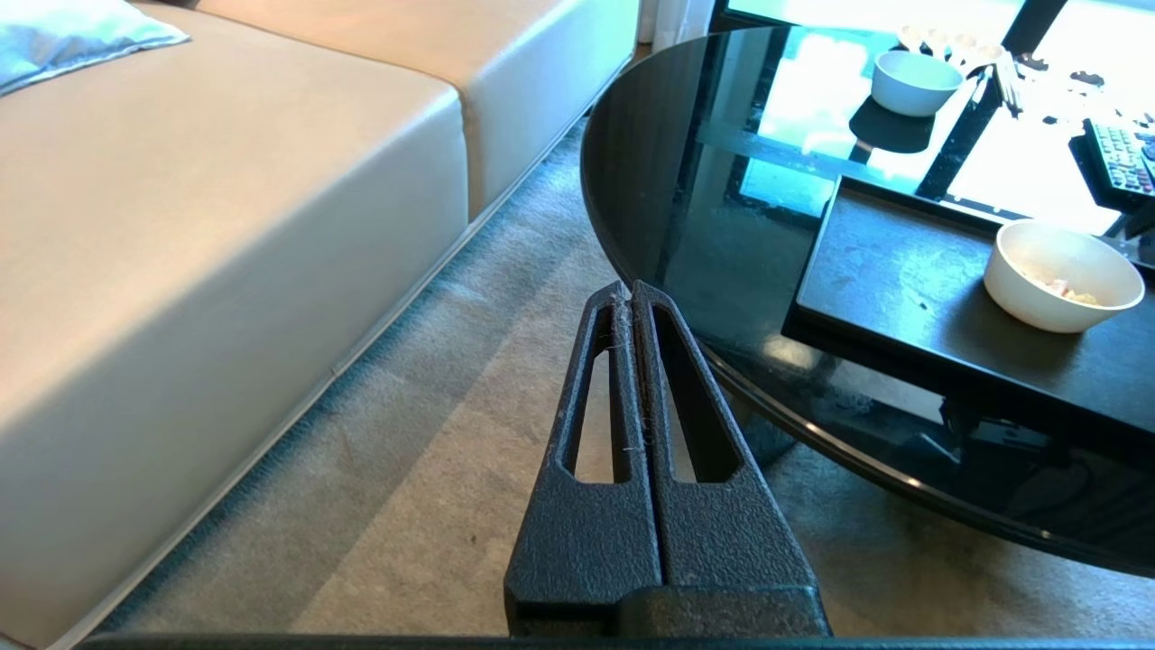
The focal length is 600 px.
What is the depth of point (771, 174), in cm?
70.2
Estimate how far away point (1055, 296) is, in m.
0.503
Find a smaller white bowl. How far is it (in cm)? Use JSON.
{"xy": [916, 79], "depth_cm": 85.5}
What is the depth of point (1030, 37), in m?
1.704
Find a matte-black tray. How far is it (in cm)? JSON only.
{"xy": [891, 308], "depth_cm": 54.6}
